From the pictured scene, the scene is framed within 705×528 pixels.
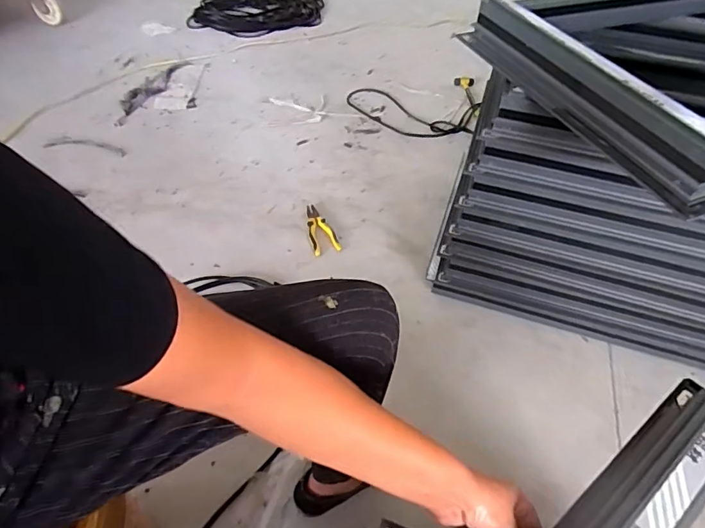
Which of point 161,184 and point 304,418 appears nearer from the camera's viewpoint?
point 304,418

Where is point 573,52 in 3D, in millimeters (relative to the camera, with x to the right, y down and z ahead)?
(333, -319, 709)

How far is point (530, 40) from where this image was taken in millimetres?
760

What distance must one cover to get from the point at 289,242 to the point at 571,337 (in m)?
0.738

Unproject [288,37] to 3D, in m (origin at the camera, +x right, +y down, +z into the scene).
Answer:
(-0.275, -0.972, 2.022)

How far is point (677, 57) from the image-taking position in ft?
3.485

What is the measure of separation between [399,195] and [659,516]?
43.14 inches

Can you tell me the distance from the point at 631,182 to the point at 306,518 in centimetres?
82.3

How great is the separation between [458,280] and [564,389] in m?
0.325

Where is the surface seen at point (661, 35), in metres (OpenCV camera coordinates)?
(0.690, -0.510, 1.052)

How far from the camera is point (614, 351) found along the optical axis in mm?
1097

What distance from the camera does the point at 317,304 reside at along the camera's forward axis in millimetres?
506

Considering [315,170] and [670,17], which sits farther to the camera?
[315,170]

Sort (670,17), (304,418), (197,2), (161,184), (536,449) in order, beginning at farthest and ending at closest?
1. (197,2)
2. (161,184)
3. (670,17)
4. (536,449)
5. (304,418)

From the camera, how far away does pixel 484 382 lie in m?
1.032

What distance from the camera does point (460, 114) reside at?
1.729 m

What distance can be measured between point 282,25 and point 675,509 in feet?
7.097

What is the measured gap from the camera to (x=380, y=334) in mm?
523

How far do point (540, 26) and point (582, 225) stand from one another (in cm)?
37.1

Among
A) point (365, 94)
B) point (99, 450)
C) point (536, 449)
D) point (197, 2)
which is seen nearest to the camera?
point (99, 450)

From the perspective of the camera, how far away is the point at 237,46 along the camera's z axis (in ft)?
6.351

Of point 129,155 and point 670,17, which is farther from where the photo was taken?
point 129,155

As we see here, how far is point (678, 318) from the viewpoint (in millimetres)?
994
